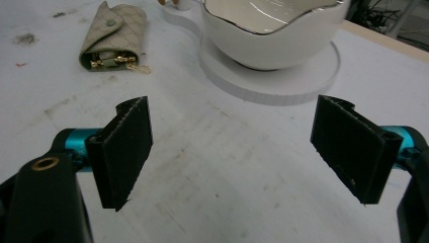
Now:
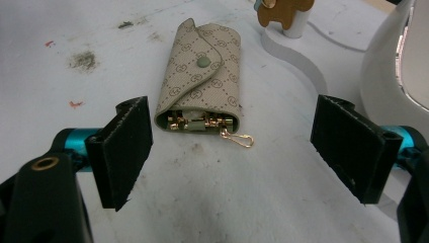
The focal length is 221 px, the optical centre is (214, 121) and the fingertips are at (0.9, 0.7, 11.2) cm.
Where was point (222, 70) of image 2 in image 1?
[125, 27]
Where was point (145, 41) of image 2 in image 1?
[75, 23]
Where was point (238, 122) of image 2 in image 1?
[137, 56]
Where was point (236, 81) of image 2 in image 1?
[137, 35]
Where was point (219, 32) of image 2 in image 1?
[126, 8]
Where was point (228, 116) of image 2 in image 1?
[130, 55]
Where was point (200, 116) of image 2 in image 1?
[111, 54]
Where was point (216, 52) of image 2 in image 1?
[120, 17]
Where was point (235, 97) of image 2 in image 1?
[134, 43]
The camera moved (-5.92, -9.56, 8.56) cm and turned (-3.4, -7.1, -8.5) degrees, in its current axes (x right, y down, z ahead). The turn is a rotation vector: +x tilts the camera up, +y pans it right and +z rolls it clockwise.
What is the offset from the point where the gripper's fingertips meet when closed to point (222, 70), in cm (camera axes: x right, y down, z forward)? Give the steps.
In image 1: (125, 27)
Lens distortion: small
With the camera's turn undone = (125, 27) rotated by (3.4, 7.1, 8.5) degrees = (169, 5)
Disparity in y = 5 - 70 = -65 px
Pixels from centre = 5 - 121 = -116 px
Depth = (focal length · move down - pixels from centre · move ahead) / disparity = (221 · (-9.56) - (-116) · 8.56) / (-65) = (-2112.76 - (-992.96)) / (-65) = -1119.8 / (-65) = 17.2 cm
Right of the camera = (x - centre x) · depth / focal length = (222 - 214) · 17.2 / 221 = 0.6 cm
Down from the camera = (y - centre y) · depth / focal length = (70 - 121) · 17.2 / 221 = -4.0 cm
Offset = (right, down, depth) - fingertips = (0.6, -4.0, 17.2) - (0.9, 0.7, 11.2) = (-0.3, -4.7, 6.0) cm
Between the fingers? no
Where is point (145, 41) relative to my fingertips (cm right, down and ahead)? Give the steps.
In image 1: (75, 23)
Lens distortion: small
With the camera's turn undone = (75, 23) rotated by (3.4, 7.1, 8.5) degrees = (123, -3)
Disparity in y = -3 - 41 = -44 px
Pixels from centre = -3 - 121 = -124 px
Depth = (focal length · move down - pixels from centre · move ahead) / disparity = (221 · (-9.56) - (-124) · 8.56) / (-44) = (-2112.76 - (-1061.44)) / (-44) = -1051.32 / (-44) = 23.9 cm
Right of the camera = (x - centre x) · depth / focal length = (145 - 214) · 23.9 / 221 = -7.5 cm
Down from the camera = (y - centre y) · depth / focal length = (41 - 121) · 23.9 / 221 = -8.7 cm
Offset = (right, down, depth) - fingertips = (-7.5, -8.7, 23.9) - (0.9, 0.7, 11.2) = (-8.4, -9.4, 12.7) cm
Between the fingers? no
